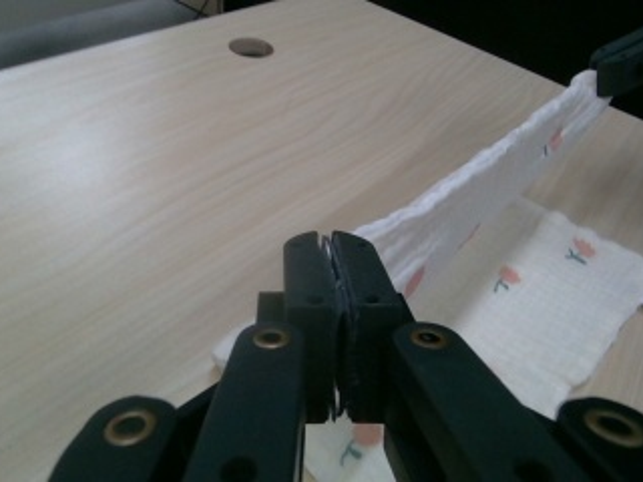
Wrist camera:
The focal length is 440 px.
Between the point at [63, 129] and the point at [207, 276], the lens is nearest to the point at [207, 276].
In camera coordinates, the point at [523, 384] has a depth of 24.7 cm.
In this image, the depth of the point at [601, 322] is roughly 29.0 cm.
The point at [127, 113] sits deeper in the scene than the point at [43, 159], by 5.5 cm.
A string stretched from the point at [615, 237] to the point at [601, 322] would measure 9.6 cm.
